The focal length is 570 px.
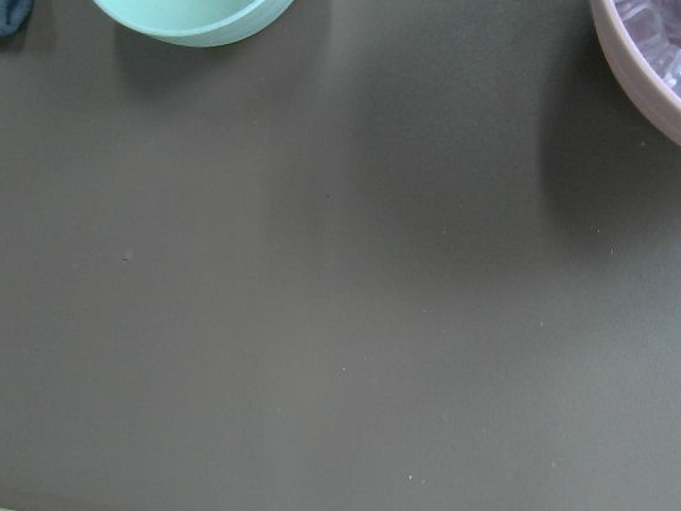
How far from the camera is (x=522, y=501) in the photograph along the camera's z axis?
11.00 inches

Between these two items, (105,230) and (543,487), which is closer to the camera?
(543,487)

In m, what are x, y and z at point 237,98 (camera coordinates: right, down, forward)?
(-0.059, -0.091, 0.325)

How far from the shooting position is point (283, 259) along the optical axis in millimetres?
313

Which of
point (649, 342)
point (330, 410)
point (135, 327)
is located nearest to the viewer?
point (649, 342)

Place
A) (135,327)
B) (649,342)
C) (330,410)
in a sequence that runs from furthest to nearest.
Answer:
(135,327)
(330,410)
(649,342)

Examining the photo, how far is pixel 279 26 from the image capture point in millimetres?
322

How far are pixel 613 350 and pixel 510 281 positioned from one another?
0.190ft

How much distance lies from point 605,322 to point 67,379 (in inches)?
11.80

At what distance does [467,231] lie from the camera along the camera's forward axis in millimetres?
292

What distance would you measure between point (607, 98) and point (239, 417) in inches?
10.05

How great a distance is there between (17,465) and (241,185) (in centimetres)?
21.4

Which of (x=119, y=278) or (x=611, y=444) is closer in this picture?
(x=611, y=444)

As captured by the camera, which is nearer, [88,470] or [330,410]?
[330,410]

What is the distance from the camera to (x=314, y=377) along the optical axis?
30.5cm

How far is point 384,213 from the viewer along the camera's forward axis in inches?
11.90

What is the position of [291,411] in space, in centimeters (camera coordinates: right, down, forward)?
(-2.6, 8.4, 30.7)

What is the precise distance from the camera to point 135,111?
1.110 feet

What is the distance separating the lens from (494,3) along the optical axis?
296 millimetres

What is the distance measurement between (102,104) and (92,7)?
6.3cm

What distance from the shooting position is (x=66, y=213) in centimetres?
34.4

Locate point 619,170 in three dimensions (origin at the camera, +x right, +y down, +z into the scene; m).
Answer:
(0.138, -0.042, 0.278)

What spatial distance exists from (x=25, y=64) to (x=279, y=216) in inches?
7.83
